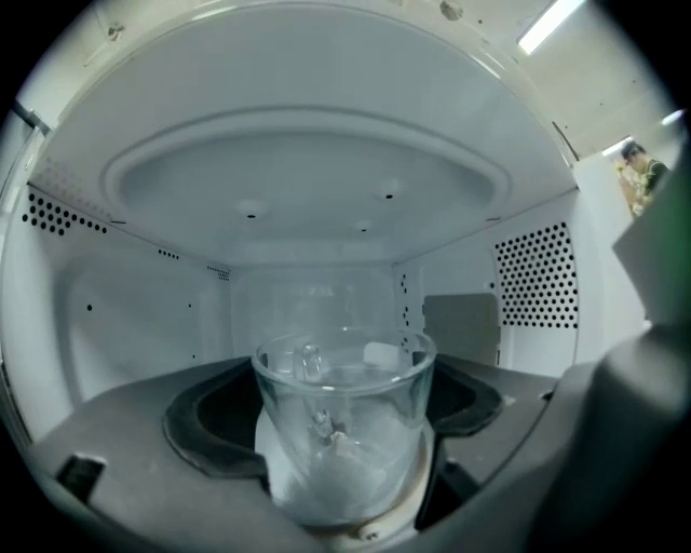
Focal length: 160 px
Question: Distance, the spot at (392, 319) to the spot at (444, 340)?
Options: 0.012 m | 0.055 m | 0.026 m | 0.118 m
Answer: 0.118 m

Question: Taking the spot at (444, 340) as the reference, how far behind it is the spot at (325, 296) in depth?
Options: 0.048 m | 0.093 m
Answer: 0.093 m

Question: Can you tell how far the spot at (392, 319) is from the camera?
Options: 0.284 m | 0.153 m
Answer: 0.284 m

